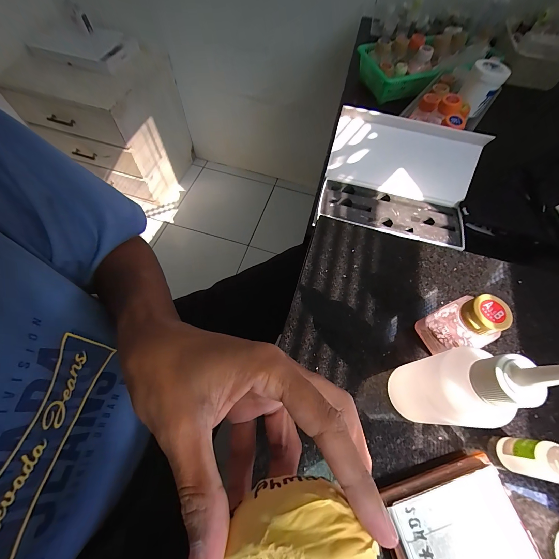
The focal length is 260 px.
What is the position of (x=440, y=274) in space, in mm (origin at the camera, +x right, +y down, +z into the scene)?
(181, -6, 296)

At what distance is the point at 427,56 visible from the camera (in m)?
0.527

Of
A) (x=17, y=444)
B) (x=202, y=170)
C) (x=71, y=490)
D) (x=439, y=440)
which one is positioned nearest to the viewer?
(x=17, y=444)

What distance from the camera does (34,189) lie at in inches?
7.75

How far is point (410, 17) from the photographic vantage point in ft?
2.135

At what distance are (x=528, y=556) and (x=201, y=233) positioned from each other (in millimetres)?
1289

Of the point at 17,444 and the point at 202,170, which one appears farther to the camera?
the point at 202,170

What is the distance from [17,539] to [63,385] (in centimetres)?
11.6

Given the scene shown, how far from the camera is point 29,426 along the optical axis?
0.639 ft

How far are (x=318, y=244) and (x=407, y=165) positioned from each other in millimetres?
227

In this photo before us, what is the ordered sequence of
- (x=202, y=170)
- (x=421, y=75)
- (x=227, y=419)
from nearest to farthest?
(x=227, y=419) → (x=421, y=75) → (x=202, y=170)

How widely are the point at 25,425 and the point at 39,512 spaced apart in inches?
3.78

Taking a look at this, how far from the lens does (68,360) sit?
0.753 feet

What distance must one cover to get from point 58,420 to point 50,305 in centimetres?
10.3

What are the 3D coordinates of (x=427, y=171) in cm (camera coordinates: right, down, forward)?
(23.2, -16.8, 41.3)

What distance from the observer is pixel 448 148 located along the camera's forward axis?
38.7 cm

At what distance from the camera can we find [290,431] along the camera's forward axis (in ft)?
0.521

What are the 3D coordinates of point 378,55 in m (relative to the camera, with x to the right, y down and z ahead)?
(0.202, -0.457, 0.537)

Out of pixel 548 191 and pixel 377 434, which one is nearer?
pixel 377 434

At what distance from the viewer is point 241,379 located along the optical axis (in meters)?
0.134

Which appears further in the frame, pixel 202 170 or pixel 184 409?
pixel 202 170

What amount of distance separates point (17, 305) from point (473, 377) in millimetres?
296

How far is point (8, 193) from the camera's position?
181mm
